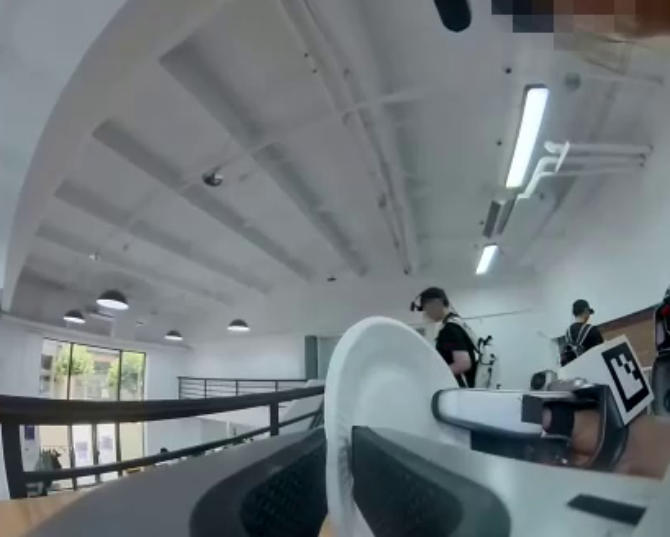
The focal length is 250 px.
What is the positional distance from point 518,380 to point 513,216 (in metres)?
4.17

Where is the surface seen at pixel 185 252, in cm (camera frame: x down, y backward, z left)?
(-40.7, -501.9, 323.2)

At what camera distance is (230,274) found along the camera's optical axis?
6086 millimetres

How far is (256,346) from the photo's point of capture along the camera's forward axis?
23.620 feet

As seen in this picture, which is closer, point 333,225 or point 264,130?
point 264,130

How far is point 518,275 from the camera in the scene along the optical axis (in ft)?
17.30

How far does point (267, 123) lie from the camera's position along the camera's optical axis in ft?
8.87

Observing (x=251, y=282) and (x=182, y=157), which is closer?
(x=182, y=157)

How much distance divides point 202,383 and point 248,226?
5.78m

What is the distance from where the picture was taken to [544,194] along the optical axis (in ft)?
7.85

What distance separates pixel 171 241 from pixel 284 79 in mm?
4011

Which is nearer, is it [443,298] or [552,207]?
[443,298]

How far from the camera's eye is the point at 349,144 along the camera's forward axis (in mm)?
3029

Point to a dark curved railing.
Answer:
(102, 410)

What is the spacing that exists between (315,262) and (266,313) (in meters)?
2.47

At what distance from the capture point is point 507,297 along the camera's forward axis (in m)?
5.26

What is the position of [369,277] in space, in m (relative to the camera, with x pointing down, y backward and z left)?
(0.240, -6.774, -0.943)

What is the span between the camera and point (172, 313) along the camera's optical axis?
24.494 feet
